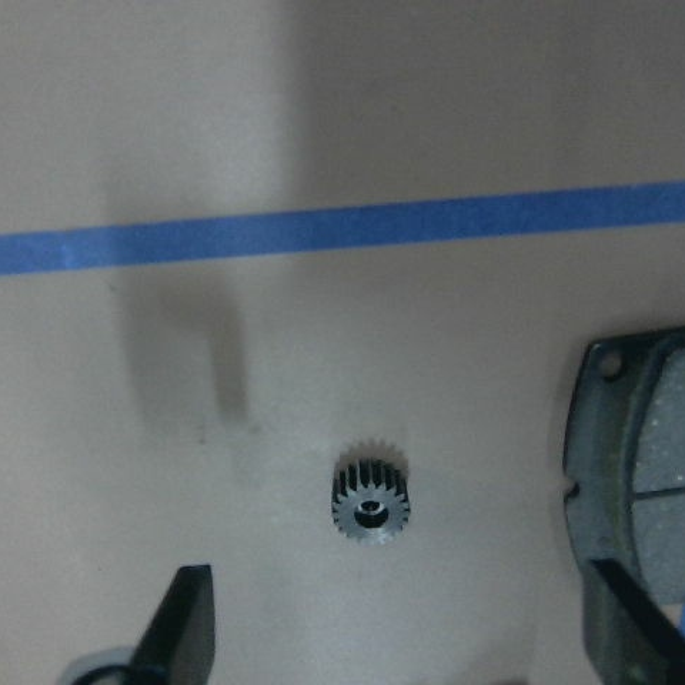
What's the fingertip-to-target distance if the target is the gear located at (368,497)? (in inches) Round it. About 1 inch
